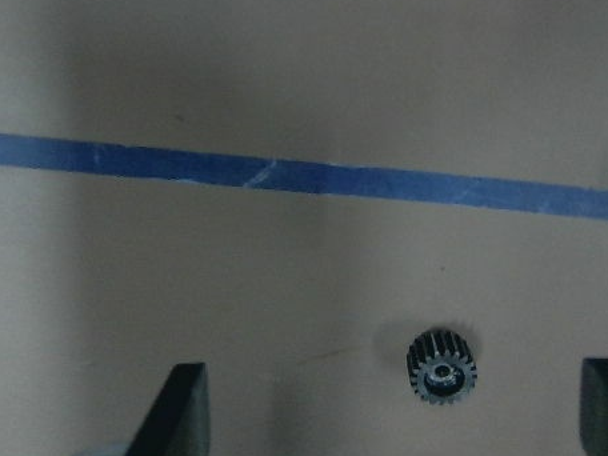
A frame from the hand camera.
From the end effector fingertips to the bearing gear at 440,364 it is 4.6 centimetres.
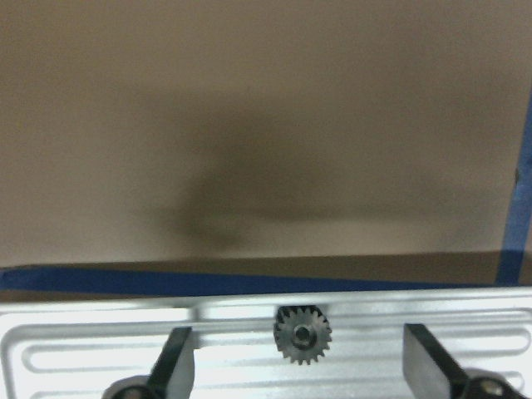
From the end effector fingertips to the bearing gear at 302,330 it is 1.7 centimetres.
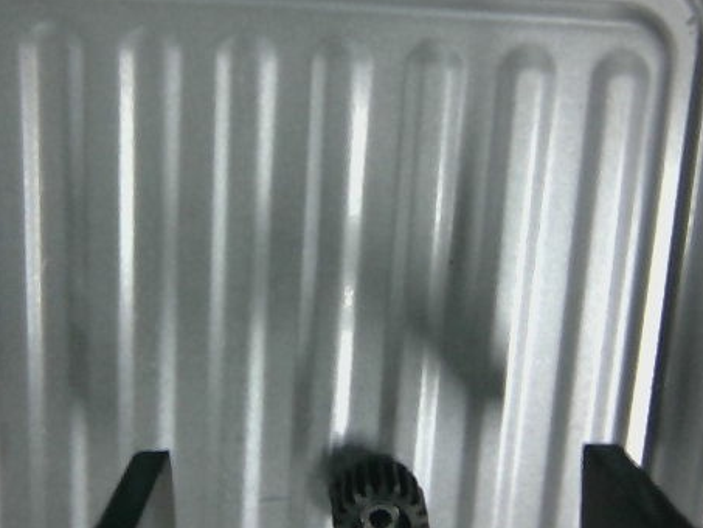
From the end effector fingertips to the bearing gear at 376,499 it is 0.6 centimetres.
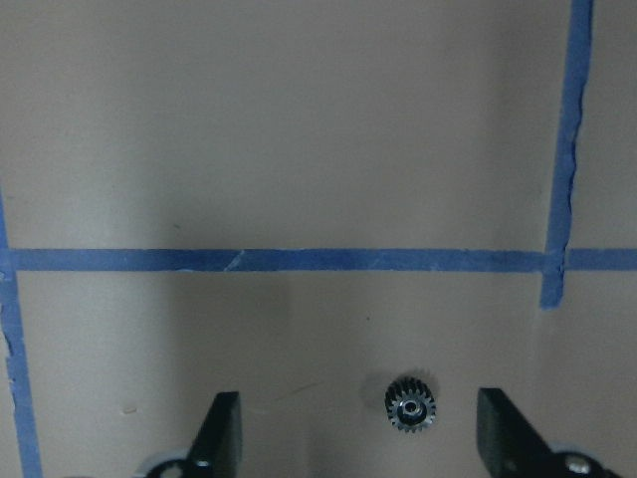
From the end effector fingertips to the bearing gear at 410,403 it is 4.1 centimetres.
